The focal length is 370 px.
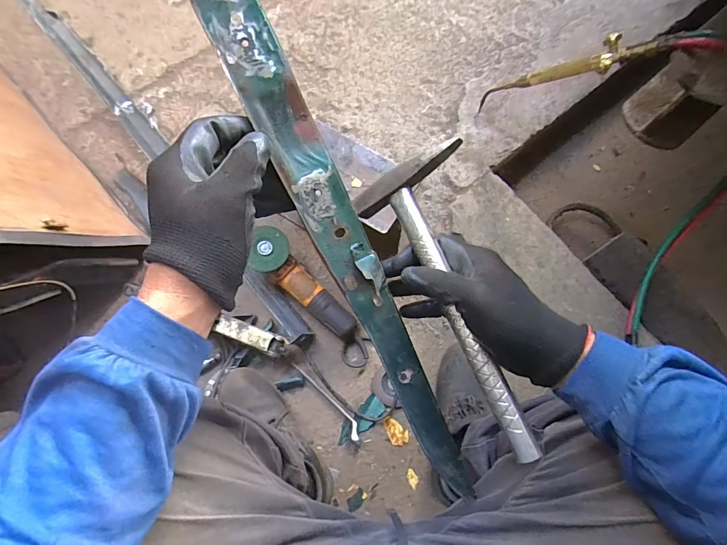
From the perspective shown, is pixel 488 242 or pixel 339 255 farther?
pixel 488 242

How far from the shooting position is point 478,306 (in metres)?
0.29

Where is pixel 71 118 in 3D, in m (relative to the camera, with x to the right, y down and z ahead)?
(-0.737, -0.387, 0.941)

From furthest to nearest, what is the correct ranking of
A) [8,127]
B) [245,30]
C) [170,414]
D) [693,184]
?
1. [693,184]
2. [8,127]
3. [245,30]
4. [170,414]

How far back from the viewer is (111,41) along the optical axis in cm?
100.5

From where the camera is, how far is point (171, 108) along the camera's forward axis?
97.1cm

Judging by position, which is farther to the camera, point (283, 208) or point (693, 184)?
point (693, 184)

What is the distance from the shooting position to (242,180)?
259 mm

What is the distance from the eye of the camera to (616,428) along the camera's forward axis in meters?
0.27

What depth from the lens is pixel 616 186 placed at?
3.351ft

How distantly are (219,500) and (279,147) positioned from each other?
0.31m

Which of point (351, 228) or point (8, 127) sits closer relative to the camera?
point (351, 228)

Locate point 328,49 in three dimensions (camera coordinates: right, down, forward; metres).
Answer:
(-0.093, -0.602, 1.006)

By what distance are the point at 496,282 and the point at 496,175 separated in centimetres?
68.9

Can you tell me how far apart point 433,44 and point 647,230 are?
2.531ft

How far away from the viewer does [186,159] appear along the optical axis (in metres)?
0.27

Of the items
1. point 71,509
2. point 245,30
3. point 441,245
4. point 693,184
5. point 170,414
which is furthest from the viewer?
point 693,184

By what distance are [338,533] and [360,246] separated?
1.014ft

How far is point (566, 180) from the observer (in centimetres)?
102.6

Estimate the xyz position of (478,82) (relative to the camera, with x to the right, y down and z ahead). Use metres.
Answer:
(0.300, -0.495, 0.975)

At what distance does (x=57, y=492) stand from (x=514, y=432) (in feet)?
1.01

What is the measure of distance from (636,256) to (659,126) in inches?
11.04

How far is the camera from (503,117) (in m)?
0.94
